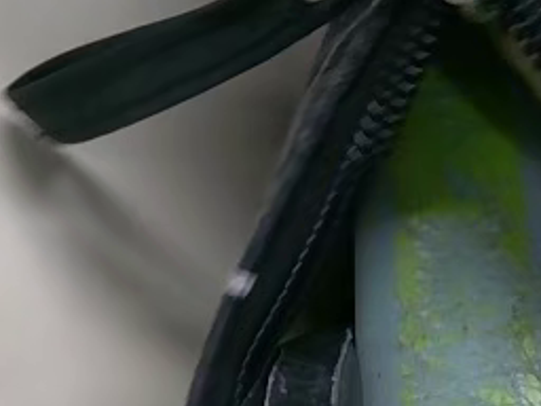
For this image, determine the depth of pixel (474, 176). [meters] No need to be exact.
0.09 m

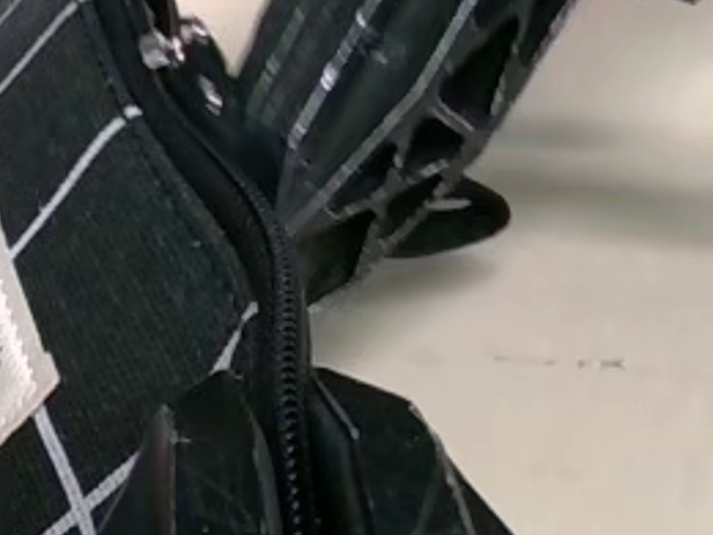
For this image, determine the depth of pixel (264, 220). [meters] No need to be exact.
0.11 m

